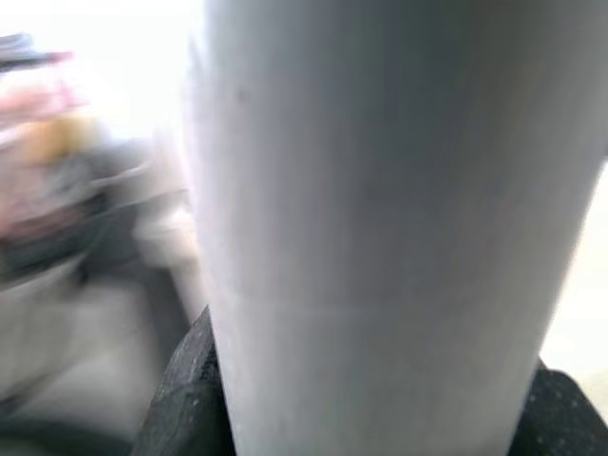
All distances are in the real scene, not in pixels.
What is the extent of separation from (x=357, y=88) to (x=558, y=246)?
36mm

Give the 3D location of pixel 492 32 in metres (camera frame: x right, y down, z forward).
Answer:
(0.019, -0.019, 0.038)

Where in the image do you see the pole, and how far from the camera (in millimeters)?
(389, 208), 46 millimeters

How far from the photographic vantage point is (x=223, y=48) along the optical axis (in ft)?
0.145

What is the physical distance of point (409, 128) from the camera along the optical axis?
4.1 centimetres

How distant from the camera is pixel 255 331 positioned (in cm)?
5.9

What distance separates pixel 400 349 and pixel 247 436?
0.030 meters

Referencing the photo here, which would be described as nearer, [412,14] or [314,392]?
[412,14]

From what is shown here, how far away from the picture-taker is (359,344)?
0.054m

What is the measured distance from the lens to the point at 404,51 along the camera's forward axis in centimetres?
3.9

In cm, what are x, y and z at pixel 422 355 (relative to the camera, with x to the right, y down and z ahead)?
(1.7, 1.9, 5.4)

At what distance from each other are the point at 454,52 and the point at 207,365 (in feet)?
0.190

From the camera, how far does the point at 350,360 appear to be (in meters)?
0.055

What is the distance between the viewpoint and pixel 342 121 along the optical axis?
0.042 m

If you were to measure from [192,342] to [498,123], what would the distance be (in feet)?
0.194

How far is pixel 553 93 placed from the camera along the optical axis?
41mm
